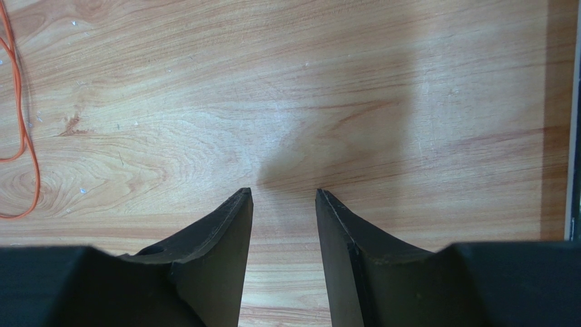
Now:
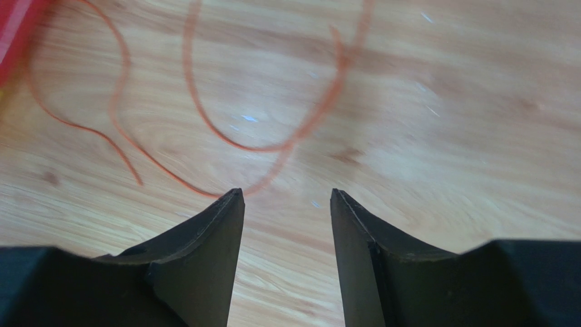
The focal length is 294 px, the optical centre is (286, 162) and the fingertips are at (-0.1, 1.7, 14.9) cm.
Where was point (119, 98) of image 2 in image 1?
out of view
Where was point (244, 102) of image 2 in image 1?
out of view
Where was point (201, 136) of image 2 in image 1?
out of view
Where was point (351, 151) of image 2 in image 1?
[71, 121]
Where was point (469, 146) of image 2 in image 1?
[151, 60]
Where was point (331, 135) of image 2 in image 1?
[48, 113]
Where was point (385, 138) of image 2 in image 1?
[85, 93]
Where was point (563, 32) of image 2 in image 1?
out of view
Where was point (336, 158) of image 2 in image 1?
[65, 135]
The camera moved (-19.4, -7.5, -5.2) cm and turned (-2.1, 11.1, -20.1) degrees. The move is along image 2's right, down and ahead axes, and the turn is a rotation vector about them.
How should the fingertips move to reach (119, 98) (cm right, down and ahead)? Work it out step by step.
Same point in image 1: out of view, so can't triangulate
Depth ~ 22.7 cm
Right of the camera ~ -13.1 cm
Down from the camera ~ -5.0 cm
Offset = (right, down, depth) - fingertips = (-13.1, -5.0, 22.7) - (-0.1, 1.7, 14.9) = (-13.0, -6.7, 7.8) cm
Would the fingertips close on that exact spot? no
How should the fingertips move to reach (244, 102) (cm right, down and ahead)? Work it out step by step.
Same point in image 1: out of view, so can't triangulate
Depth ~ 20.9 cm
Right of the camera = (x - centre x) * depth / focal length = (244 - 286) * 20.9 / 294 = -3.0 cm
Down from the camera = (y - centre y) * depth / focal length = (102 - 162) * 20.9 / 294 = -4.3 cm
Offset = (right, down, depth) - fingertips = (-3.0, -4.3, 20.9) - (-0.1, 1.7, 14.9) = (-2.9, -6.0, 6.0) cm
Would the fingertips close on that exact spot? no
